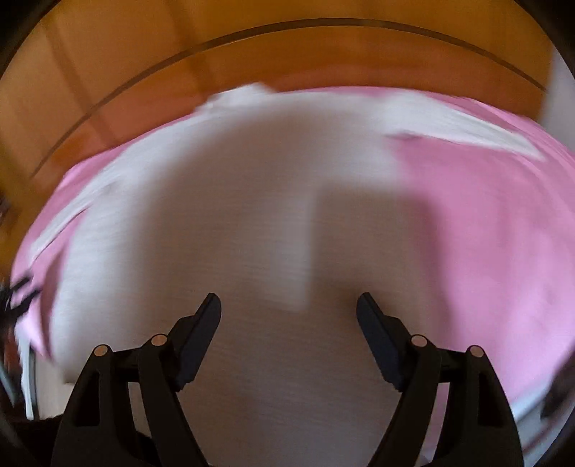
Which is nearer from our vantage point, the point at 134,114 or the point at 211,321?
the point at 211,321

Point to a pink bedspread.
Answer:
[503, 252]

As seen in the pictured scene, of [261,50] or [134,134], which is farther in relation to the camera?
[134,134]

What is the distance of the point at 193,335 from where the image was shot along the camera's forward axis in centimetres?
7.9

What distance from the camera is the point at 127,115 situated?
0.42 metres

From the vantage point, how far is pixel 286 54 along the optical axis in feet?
1.15

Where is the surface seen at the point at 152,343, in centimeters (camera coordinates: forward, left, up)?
(6.9, 5.3, -4.1)

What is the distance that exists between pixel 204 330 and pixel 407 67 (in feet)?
2.00

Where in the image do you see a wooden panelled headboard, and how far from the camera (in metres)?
[252, 54], 0.346 metres

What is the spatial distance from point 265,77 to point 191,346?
520mm

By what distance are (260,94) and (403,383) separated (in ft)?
1.28

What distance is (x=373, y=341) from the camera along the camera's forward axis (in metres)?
0.09

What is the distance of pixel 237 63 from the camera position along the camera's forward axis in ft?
1.18

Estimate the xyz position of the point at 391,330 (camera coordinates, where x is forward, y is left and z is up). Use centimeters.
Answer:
(7.9, -4.4, -3.8)

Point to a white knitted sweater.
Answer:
[230, 230]

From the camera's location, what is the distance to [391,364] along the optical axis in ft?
0.22

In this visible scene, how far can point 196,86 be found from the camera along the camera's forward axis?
396mm

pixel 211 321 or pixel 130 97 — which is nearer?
pixel 211 321

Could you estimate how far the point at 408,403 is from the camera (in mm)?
42

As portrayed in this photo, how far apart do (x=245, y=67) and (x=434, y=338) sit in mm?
546
